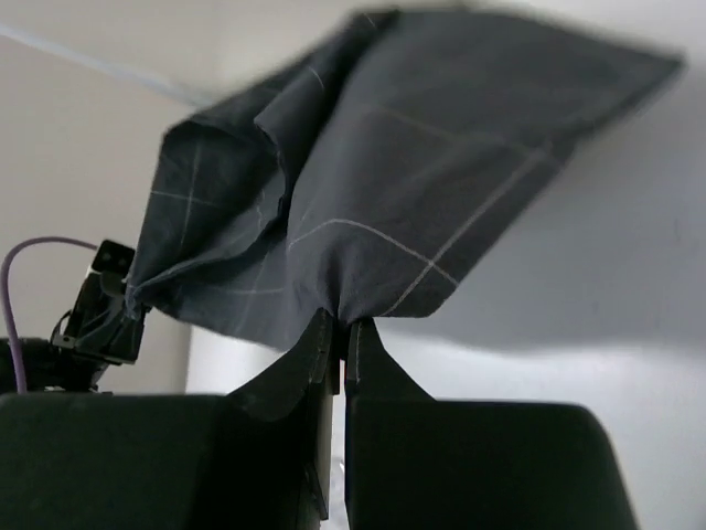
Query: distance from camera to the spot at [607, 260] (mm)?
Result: It's roughly 374 millimetres from the lens.
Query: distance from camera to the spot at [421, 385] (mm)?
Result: It's roughly 487 millimetres from the lens.
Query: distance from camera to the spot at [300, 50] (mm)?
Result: It's roughly 668 millimetres from the lens.
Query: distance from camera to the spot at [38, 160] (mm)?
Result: It's roughly 713 millimetres from the lens.
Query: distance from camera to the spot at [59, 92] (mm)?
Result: It's roughly 733 millimetres from the lens.
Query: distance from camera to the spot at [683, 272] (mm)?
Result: It's roughly 337 millimetres from the lens.
